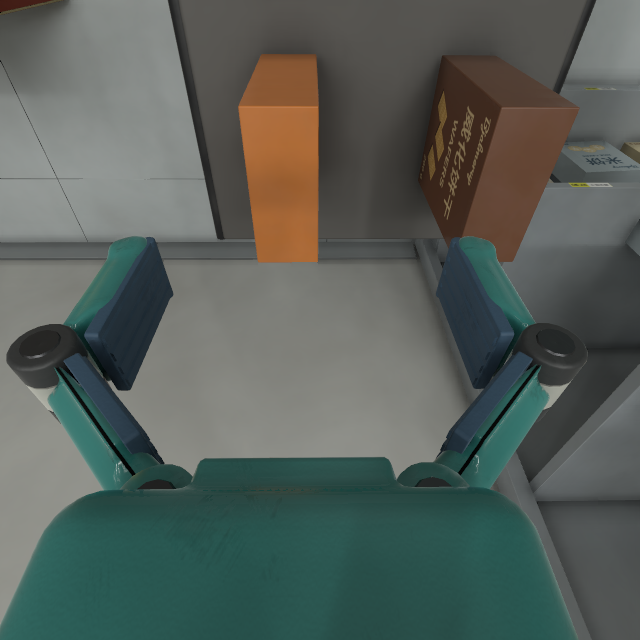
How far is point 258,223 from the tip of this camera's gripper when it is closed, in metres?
0.204

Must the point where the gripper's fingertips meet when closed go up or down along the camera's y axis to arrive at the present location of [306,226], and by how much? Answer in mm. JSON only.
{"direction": "up", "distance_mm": 60}

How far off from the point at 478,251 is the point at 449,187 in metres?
0.278

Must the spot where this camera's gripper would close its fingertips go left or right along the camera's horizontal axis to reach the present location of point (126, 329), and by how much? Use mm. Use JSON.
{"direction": "left", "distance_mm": 48}

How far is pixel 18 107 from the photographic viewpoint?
3.299ft

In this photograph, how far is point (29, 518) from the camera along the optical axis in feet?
2.246

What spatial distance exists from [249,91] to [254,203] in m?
0.079

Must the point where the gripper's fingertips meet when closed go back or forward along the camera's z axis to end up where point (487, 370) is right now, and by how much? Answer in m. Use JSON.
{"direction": "back", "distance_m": 0.029}

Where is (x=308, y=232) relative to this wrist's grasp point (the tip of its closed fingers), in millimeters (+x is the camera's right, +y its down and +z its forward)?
(-5, -56, 196)

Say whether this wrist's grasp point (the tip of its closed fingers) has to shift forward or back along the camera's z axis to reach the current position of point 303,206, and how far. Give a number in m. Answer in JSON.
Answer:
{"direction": "forward", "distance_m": 0.179}

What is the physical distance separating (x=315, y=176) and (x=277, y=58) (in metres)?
0.160

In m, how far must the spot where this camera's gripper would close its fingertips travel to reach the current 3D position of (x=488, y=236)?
0.258

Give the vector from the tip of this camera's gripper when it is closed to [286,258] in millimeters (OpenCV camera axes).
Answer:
(-25, -36, 214)

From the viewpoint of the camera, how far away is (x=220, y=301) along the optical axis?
1100 mm

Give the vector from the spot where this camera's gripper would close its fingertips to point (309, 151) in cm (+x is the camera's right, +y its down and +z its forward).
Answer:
(-0.2, -10.4, 14.8)

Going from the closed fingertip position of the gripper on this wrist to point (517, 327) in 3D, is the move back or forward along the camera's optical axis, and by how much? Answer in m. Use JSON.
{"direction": "back", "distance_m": 0.034}

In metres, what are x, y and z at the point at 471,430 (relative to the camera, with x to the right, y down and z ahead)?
(0.030, 0.022, 0.077)

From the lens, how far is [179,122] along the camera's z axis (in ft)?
3.403

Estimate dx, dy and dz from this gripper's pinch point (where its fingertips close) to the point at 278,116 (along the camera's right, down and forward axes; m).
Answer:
(-0.023, -0.121, 0.131)

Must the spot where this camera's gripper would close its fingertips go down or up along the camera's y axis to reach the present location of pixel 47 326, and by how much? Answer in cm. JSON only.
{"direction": "down", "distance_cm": 2.1}
